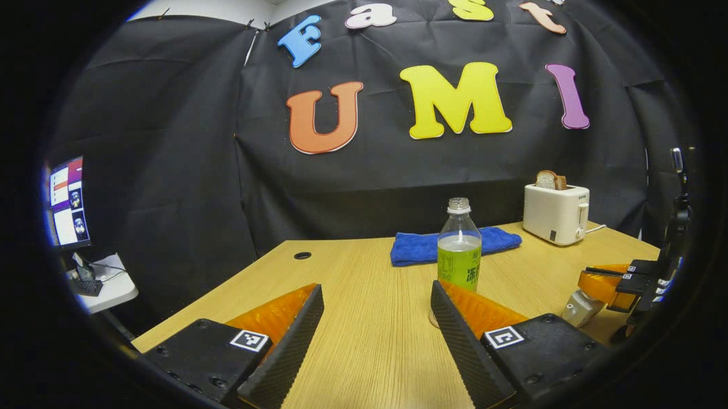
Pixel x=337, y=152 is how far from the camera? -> about 69.0 centimetres
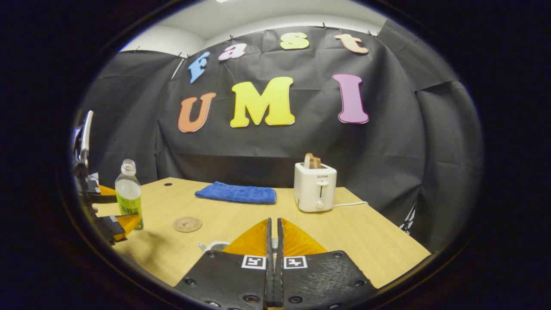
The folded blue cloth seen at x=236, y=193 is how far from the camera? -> about 54.1 centimetres
